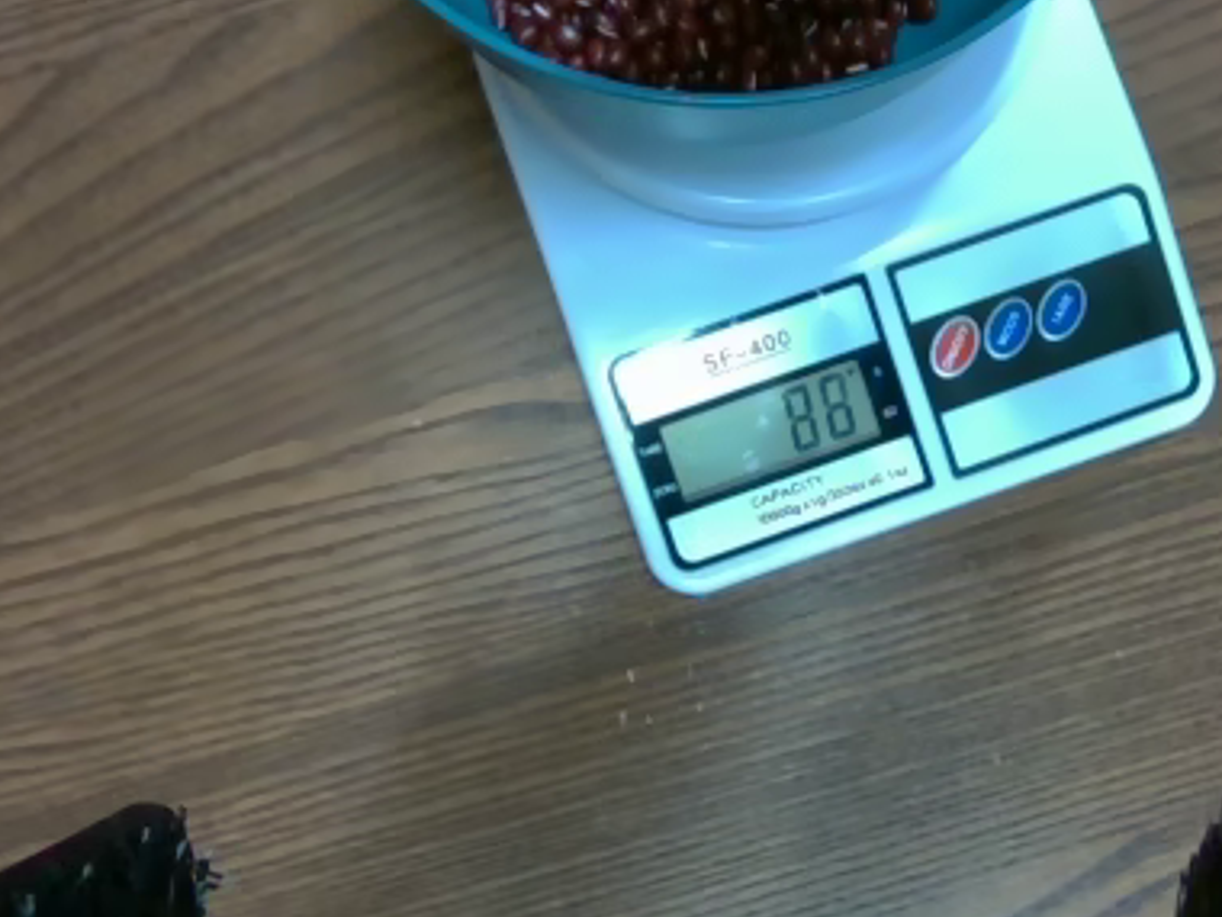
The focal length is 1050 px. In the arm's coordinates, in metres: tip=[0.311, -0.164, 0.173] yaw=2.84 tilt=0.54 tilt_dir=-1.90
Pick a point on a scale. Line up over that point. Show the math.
Scale: pixel (914, 384)
Going straight down, the gripper lands at: (693, 687)
Gap right in the picture: about 0.055 m
Gap up in the picture: about 0.077 m
Picture right, in the arm's axes = (cos(yaw), sin(yaw)) = (cos(2.84), sin(2.84)) = (-0.955, 0.297)
Picture up, in the arm's axes = (-sin(yaw), cos(yaw)) = (-0.297, -0.955)
Move = gap right * picture right + gap up * picture up = 0.055 * (-0.955, 0.297) + 0.077 * (-0.297, -0.955) = (-0.075, -0.057) m
Goal = tip + move = (0.311, -0.164) + (-0.075, -0.057) = (0.236, -0.221) m
Distance to move = sqrt((-0.075)^2 + (-0.057)^2) = 0.094 m
Lined up before the move (within 0.02 m)? 0.094 >= 0.02, so no
